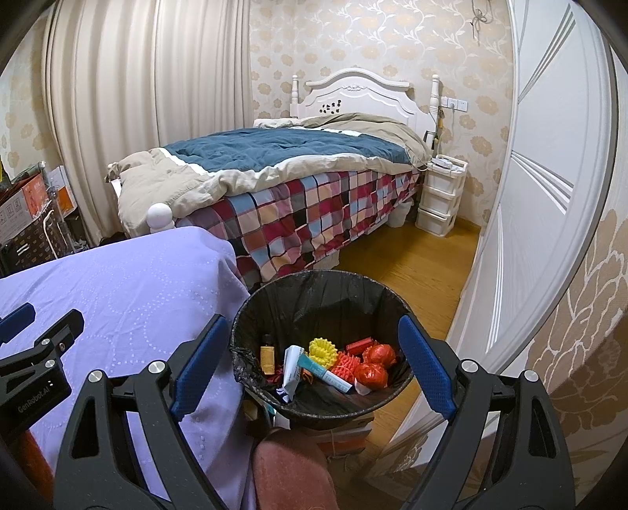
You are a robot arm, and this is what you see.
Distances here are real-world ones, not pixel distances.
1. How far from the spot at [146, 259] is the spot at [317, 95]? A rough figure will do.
Roughly 242 cm in a straight line.
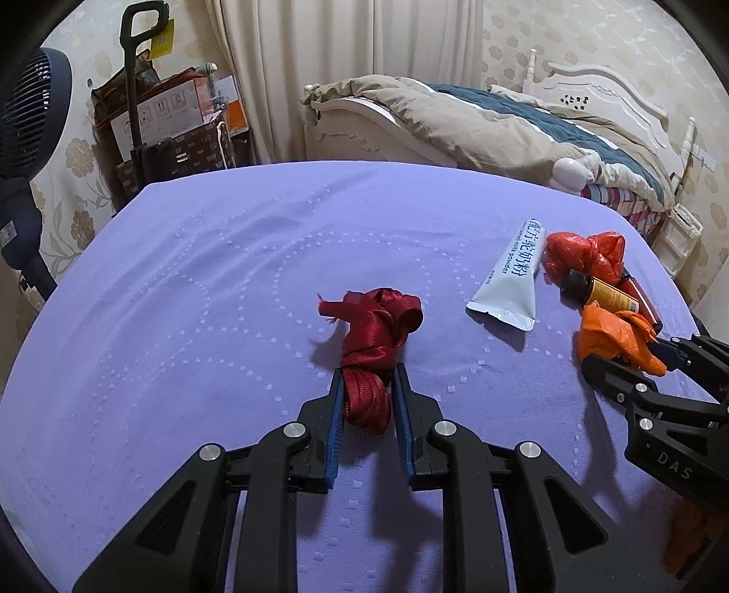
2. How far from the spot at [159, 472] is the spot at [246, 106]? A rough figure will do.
Roughly 178 cm in a straight line.
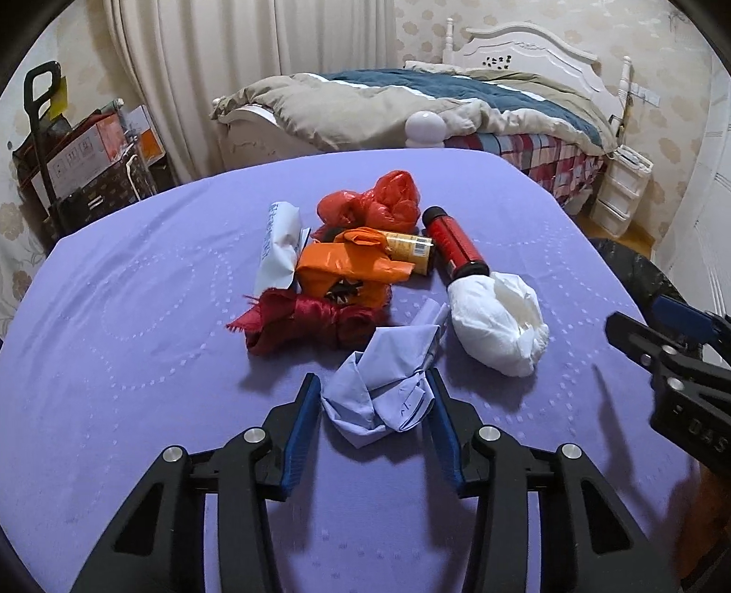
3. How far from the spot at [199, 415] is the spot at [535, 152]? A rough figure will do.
Roughly 89 cm in a straight line.
